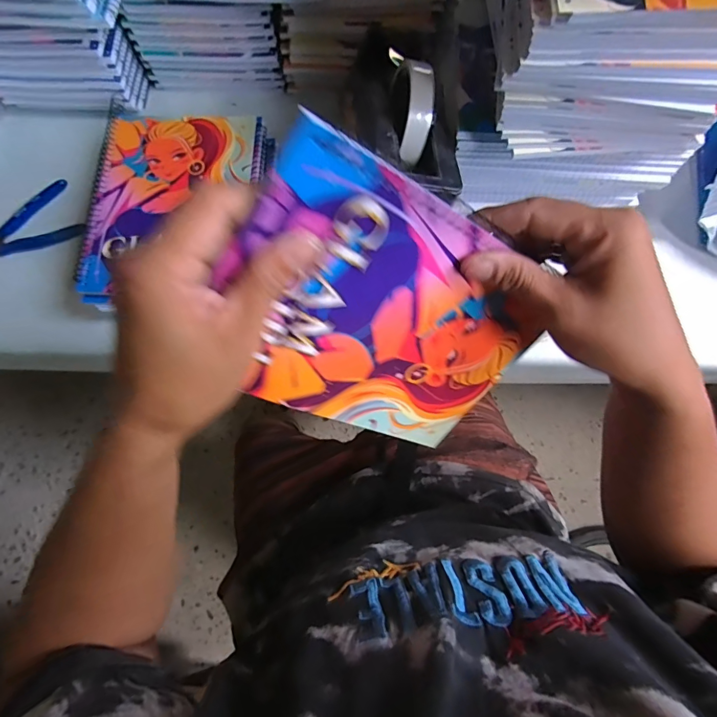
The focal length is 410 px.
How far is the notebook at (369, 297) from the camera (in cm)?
22.9
